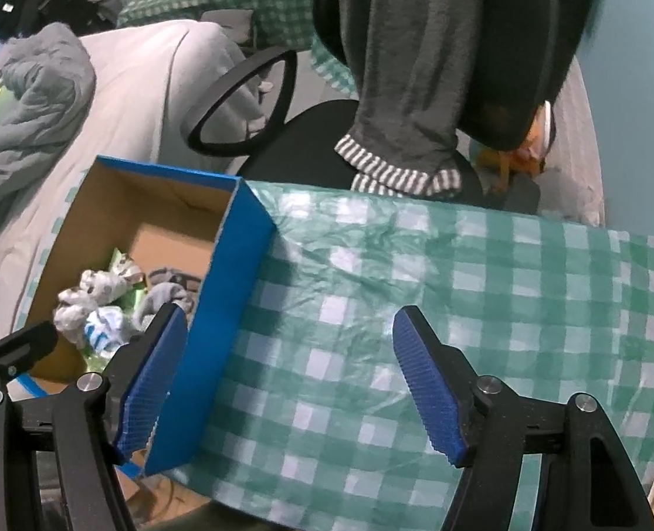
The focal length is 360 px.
- What's the distance from my viewpoint to the spot at pixel (135, 66)?
[A] 98.0 cm
[B] 63.2 cm
[C] 235.5 cm
[D] 151.9 cm
- [A] 98.0 cm
- Along the camera's optical axis, how much farther is the spot at pixel (207, 159) than the spot at pixel (327, 125)?
[A] 49.9 cm
[B] 11.4 cm
[C] 23.8 cm
- [C] 23.8 cm
- How do the spot at pixel (470, 191) and the spot at pixel (141, 224) compare, which is closer to the camera?
[A] the spot at pixel (141, 224)
[B] the spot at pixel (470, 191)
- [A] the spot at pixel (141, 224)
